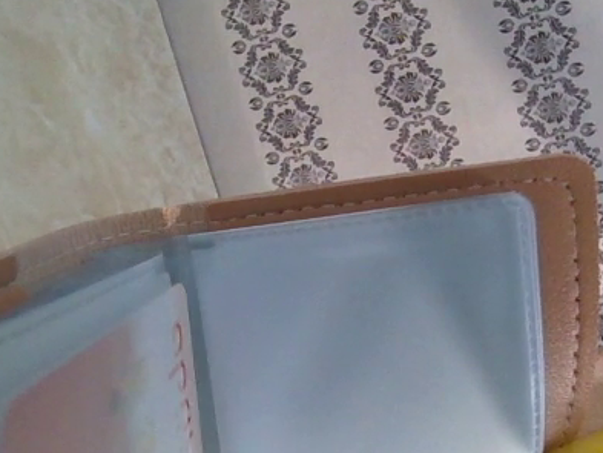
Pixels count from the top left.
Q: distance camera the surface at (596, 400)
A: 109 millimetres.
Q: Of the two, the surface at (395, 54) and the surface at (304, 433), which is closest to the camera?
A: The surface at (304, 433).
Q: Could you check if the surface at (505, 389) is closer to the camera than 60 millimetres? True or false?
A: False.
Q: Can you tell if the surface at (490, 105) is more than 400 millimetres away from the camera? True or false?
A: True.
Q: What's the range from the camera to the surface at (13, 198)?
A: 319 millimetres.
